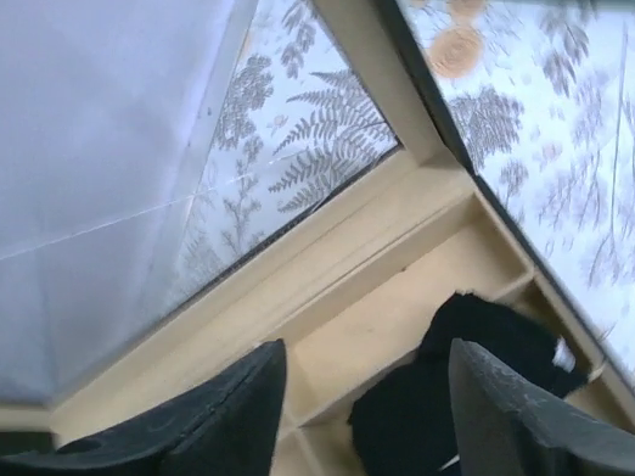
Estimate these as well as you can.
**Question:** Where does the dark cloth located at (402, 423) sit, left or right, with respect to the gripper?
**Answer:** right

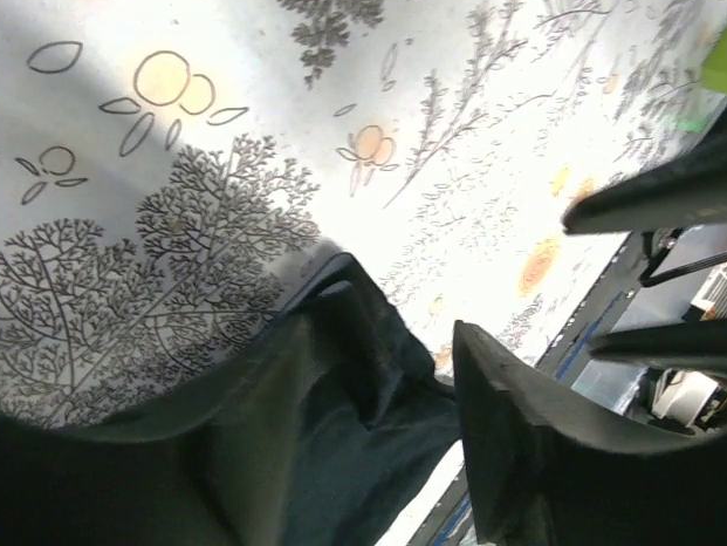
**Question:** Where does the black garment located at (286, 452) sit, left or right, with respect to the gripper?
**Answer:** left

